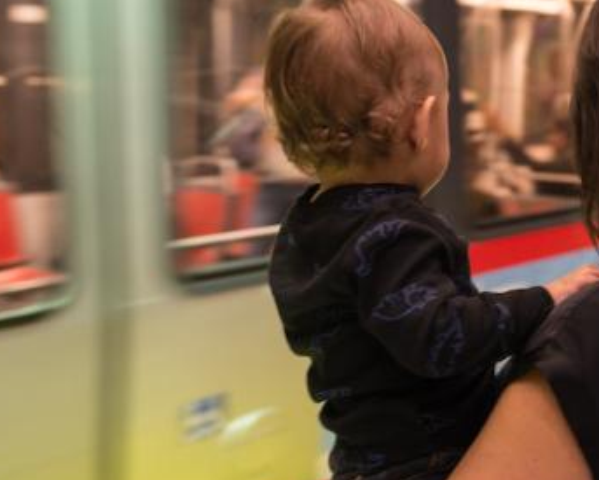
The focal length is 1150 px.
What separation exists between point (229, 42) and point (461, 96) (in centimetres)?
116

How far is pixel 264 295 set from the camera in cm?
339

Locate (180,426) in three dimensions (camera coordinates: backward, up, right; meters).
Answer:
(-3.19, -0.51, -0.32)

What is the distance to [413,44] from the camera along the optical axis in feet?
4.49

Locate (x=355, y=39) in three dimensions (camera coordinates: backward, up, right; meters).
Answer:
(-1.35, 0.24, 0.07)

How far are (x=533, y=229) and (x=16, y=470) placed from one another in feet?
7.80

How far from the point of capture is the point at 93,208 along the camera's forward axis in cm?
292

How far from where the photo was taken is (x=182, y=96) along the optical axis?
10.2 feet

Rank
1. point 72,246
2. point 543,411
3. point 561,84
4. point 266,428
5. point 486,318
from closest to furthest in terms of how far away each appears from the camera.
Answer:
point 543,411 < point 486,318 < point 72,246 < point 266,428 < point 561,84

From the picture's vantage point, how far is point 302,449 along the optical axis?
356 cm

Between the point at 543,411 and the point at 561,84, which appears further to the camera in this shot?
the point at 561,84

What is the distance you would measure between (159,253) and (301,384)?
73cm

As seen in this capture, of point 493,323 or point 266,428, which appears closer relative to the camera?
point 493,323

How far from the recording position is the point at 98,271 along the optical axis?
2947mm

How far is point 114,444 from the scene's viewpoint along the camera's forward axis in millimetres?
3025

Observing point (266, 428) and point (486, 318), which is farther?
point (266, 428)

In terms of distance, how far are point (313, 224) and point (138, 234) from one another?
1.72 metres

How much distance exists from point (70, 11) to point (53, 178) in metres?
0.42

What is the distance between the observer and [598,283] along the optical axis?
105cm

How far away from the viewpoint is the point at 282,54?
140 cm

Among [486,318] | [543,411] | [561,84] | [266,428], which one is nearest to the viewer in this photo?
[543,411]

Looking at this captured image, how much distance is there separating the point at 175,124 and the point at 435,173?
1772mm

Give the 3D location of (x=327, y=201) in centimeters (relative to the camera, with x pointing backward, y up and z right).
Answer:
(-138, 5, 3)
